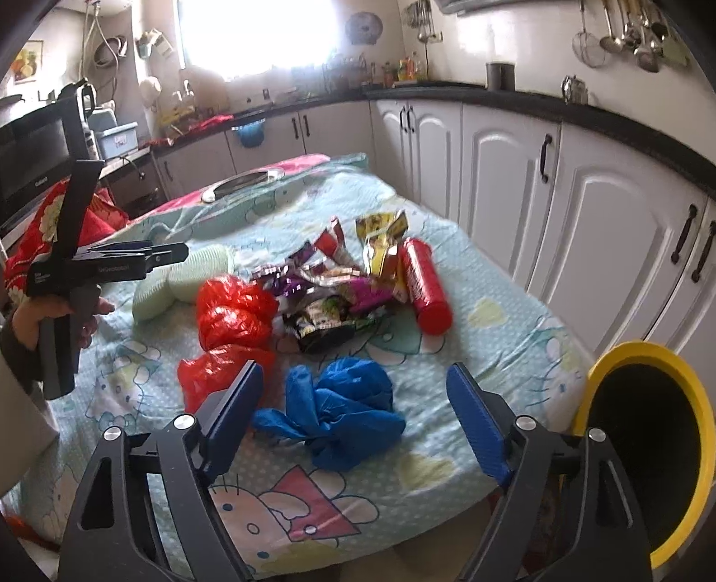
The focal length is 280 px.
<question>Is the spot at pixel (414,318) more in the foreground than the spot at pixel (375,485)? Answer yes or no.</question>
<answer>no</answer>
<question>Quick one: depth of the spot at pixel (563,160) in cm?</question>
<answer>around 46.5 centimeters</answer>
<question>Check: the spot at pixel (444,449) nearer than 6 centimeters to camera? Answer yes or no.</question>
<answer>no</answer>
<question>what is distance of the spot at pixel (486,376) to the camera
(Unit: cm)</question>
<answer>around 16.7 centimeters</answer>
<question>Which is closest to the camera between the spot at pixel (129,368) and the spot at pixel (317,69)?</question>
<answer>the spot at pixel (129,368)</answer>
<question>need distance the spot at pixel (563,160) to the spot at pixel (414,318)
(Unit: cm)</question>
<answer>around 60.4 centimeters</answer>
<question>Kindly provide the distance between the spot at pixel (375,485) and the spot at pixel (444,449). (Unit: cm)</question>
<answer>around 4.4 centimeters</answer>
